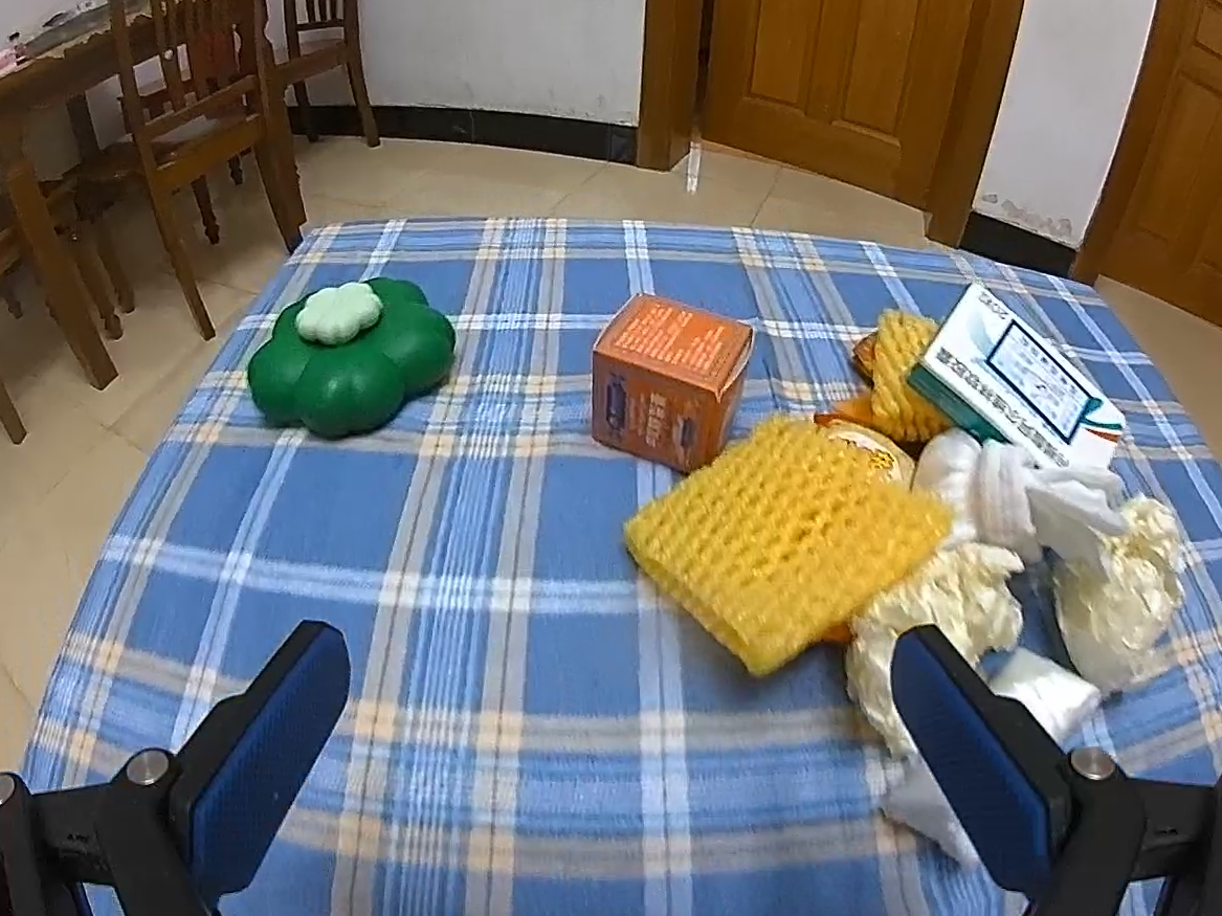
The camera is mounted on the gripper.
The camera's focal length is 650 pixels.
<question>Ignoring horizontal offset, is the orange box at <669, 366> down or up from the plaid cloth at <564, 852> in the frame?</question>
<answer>up</answer>
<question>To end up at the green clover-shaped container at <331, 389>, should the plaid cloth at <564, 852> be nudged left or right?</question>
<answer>left</answer>
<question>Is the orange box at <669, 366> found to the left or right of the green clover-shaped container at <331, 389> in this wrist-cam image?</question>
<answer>right</answer>
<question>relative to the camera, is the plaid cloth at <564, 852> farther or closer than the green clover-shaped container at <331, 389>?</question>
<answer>closer</answer>
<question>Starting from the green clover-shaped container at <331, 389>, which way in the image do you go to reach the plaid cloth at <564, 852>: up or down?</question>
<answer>down</answer>
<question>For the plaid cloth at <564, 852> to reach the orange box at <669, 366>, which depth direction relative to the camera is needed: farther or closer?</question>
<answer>farther</answer>
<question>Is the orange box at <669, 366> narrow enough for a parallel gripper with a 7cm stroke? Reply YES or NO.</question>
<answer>YES</answer>
